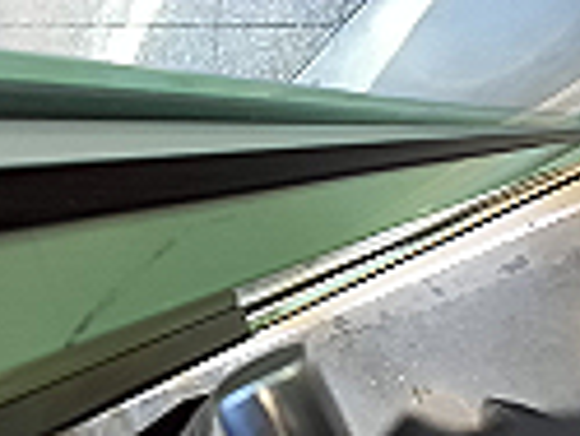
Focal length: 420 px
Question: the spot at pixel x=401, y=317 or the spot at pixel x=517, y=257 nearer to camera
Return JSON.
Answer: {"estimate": "spot at pixel x=517, y=257"}

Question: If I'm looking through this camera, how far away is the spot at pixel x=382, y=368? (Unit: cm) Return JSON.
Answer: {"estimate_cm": 126.5}

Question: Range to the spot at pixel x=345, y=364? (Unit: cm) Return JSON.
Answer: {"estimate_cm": 136.7}

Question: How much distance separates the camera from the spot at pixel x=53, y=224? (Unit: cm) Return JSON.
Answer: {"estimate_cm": 11.2}

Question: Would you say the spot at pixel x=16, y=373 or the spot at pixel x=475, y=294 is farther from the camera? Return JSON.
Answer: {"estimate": "spot at pixel x=475, y=294"}

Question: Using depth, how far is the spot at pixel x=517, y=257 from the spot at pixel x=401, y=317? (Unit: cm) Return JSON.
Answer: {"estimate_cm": 37.0}

